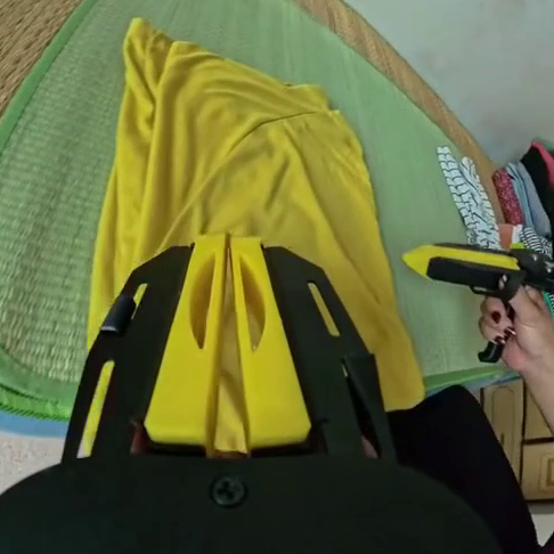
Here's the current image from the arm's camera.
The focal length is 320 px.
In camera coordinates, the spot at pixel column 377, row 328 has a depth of 15 inches.
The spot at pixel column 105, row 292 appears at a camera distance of 8 inches.
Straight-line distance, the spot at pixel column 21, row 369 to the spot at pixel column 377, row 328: 14 inches.
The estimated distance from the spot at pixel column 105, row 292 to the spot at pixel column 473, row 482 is 22 inches.
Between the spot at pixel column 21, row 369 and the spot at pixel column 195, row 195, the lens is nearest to the spot at pixel column 21, row 369.
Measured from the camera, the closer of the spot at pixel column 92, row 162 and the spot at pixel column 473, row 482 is the spot at pixel column 92, row 162.
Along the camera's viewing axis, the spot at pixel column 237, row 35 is 17 inches out.
